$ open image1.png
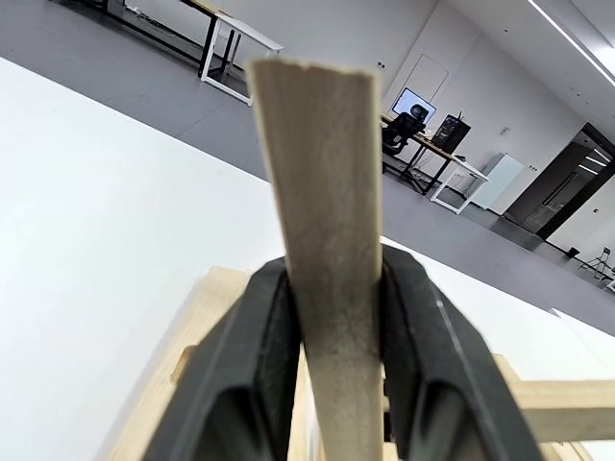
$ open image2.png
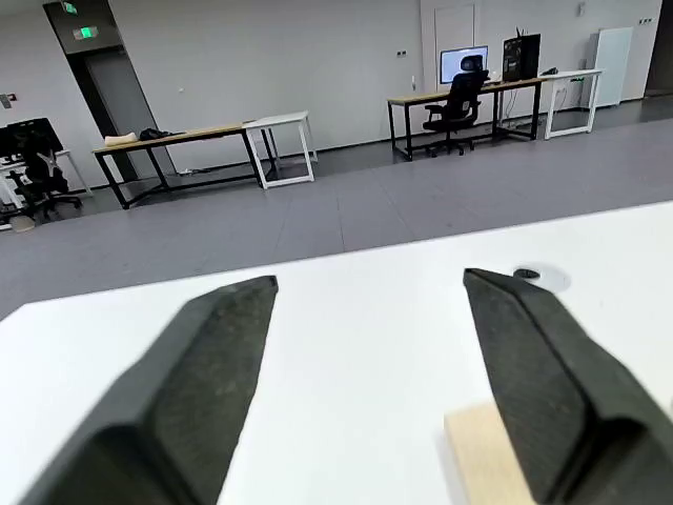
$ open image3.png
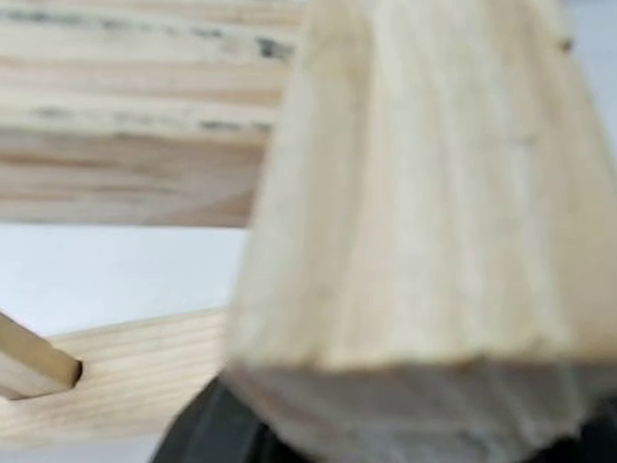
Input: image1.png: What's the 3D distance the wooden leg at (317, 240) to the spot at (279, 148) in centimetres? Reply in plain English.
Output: I'd say 2.2 centimeters.
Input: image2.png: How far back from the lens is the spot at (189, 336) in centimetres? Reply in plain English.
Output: It's about 6.1 centimeters away.
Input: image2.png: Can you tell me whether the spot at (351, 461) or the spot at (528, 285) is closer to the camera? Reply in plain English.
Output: The spot at (528, 285), by the look of it.
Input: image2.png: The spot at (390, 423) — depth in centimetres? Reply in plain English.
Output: Maybe 26.4 centimeters.
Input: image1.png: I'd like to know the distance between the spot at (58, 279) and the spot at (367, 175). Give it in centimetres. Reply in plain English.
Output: Straight line: 28.1 centimeters.
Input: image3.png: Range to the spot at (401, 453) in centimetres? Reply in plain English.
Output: About 6.0 centimeters.
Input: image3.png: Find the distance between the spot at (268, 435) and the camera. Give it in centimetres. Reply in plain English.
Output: It's about 6.1 centimeters away.
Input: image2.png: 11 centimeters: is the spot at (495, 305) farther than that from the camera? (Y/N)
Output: N.
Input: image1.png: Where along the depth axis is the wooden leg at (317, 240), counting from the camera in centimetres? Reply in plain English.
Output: It's about 6.7 centimeters away.
